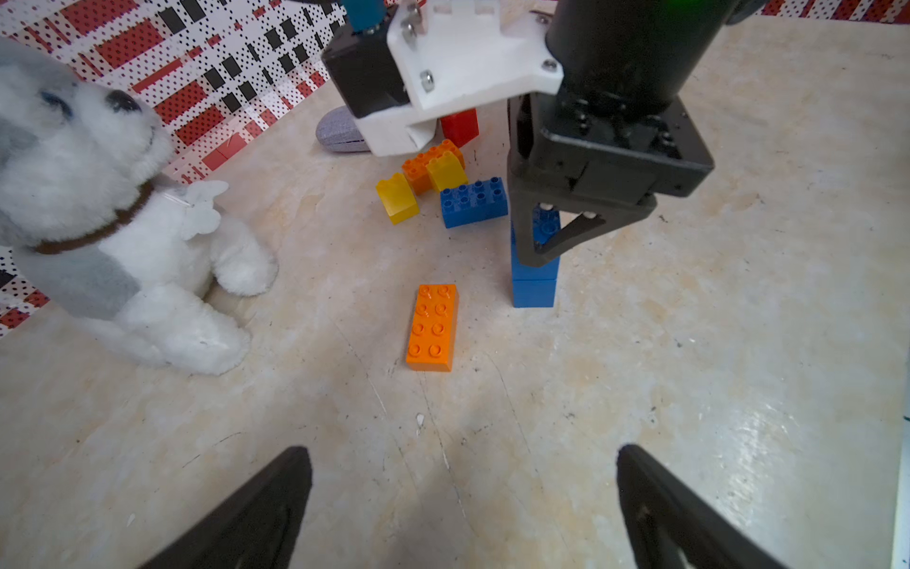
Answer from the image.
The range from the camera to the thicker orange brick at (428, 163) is 329 millimetres.
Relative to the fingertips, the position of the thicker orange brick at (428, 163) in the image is higher.
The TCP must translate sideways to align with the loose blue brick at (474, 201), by 14 millimetres to the right.
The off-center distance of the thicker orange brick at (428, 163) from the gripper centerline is 32 millimetres to the left.
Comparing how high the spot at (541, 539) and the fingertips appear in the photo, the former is lower.
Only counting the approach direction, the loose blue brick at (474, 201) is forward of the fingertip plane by 244 millimetres.
